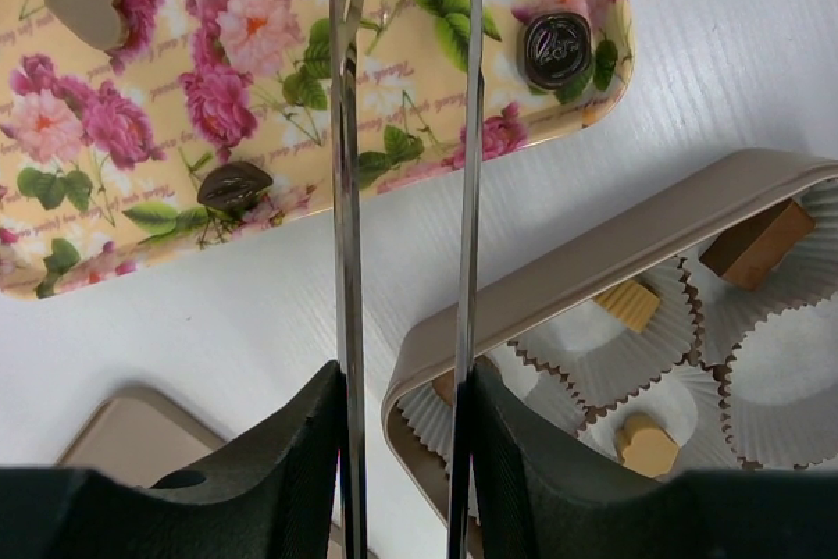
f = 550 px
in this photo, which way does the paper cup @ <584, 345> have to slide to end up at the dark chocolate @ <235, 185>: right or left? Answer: left
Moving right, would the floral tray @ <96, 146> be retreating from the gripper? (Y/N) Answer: N
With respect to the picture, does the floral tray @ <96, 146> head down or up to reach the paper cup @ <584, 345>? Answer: down
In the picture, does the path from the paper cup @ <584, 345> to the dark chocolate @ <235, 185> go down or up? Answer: up
